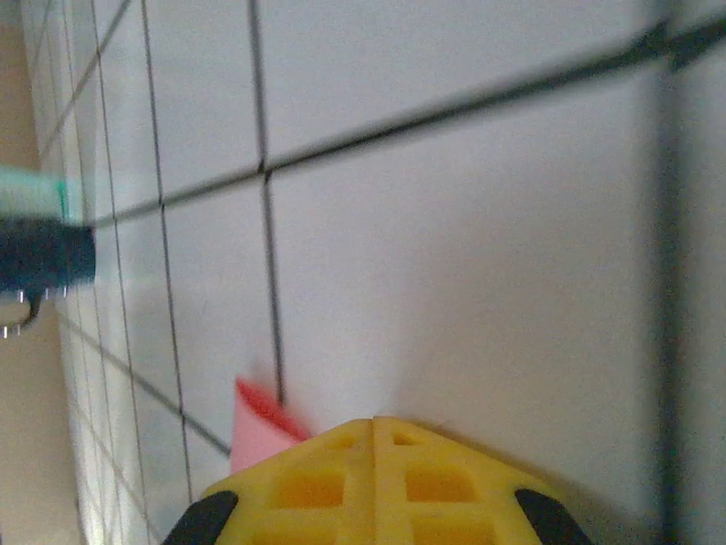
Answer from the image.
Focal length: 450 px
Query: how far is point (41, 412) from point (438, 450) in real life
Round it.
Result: roughly 30 inches
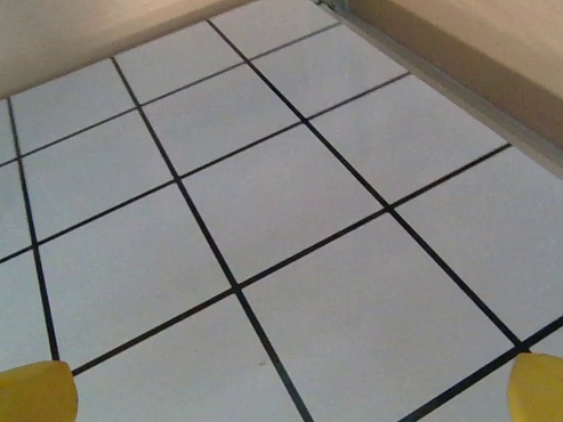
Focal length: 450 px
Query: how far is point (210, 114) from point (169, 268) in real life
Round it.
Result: roughly 6 inches
